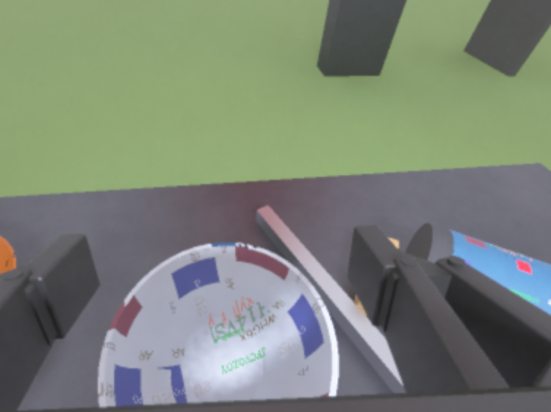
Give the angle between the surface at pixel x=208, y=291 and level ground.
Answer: roughly 54°
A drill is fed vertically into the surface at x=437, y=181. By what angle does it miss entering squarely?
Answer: roughly 0°
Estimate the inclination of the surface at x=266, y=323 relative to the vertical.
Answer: roughly 45°
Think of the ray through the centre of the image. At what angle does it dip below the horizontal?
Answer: roughly 47°
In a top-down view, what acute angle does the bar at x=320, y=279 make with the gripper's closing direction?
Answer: roughly 60°
